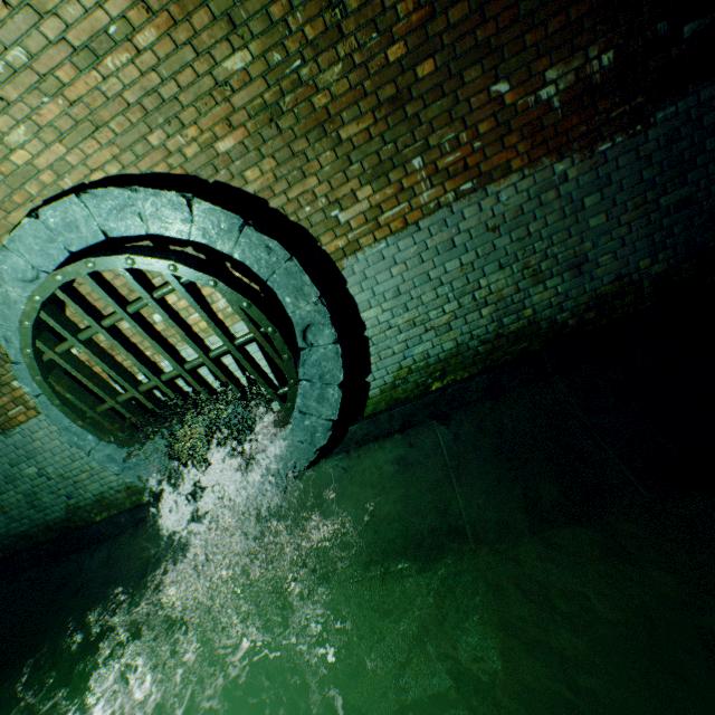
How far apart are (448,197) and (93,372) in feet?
12.6

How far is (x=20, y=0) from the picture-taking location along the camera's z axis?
6.59 feet

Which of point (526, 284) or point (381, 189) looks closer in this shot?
point (381, 189)

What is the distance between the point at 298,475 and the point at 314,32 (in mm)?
3986

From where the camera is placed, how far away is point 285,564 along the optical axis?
11.3ft

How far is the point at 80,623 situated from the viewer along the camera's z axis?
411cm

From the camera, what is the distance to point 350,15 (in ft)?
7.97

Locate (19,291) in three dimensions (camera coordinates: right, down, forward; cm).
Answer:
(-309, -61, 327)

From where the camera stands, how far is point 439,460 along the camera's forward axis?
352cm

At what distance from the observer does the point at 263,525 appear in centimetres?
396

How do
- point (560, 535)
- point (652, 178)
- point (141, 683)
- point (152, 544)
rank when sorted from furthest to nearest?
point (152, 544) > point (141, 683) > point (652, 178) > point (560, 535)

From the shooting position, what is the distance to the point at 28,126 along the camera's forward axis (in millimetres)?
2545

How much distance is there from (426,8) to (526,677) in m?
4.27

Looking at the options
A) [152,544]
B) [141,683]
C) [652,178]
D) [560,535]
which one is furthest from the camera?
[152,544]

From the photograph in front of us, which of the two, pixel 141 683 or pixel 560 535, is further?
pixel 141 683

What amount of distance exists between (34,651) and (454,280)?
6203 mm

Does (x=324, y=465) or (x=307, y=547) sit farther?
(x=324, y=465)

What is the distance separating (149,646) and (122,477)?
1993 millimetres

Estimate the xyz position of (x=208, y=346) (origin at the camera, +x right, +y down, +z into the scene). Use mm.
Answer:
(-1472, -105, 3527)

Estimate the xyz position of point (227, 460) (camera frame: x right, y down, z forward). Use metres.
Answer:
(-1.55, 1.23, 4.26)

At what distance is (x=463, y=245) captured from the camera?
327 centimetres

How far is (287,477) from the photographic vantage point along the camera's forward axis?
4098 millimetres

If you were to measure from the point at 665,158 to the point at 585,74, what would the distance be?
956mm
